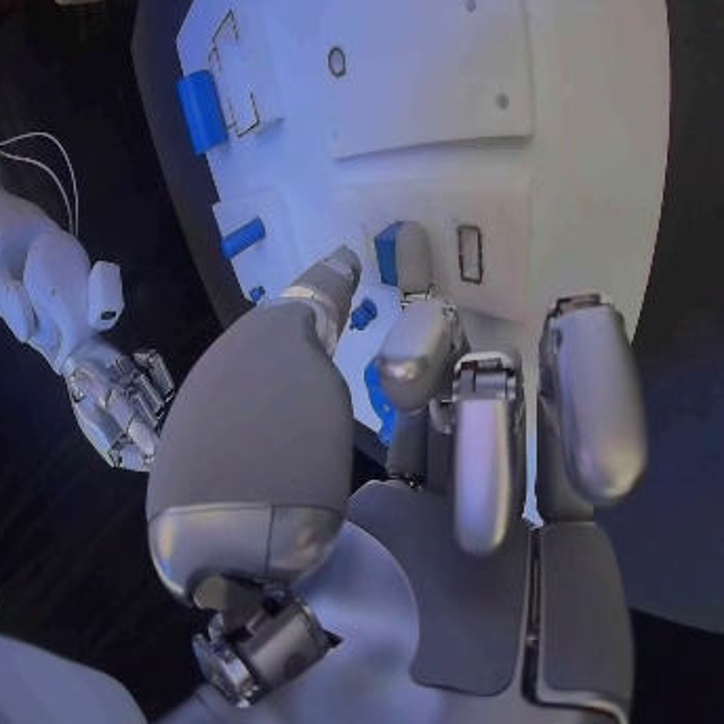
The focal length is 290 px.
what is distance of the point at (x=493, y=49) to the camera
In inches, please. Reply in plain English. Measured from the camera, the point at (x=493, y=49) is 2.7 in away.
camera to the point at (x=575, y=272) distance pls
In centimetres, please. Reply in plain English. The point at (x=575, y=272) has a depth from the camera of 9.7 cm.
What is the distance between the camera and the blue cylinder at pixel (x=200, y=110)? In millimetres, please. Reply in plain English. Seen from the camera, the blue cylinder at pixel (x=200, y=110) lies at a depth of 179 mm.
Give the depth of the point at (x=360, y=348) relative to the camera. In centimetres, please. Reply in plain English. The distance from the camera to the point at (x=360, y=348) is 24.4 cm.
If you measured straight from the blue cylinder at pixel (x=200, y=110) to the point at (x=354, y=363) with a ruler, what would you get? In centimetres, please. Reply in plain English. The blue cylinder at pixel (x=200, y=110) and the point at (x=354, y=363) are 22.4 cm apart.
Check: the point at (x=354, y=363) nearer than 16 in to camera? Yes.
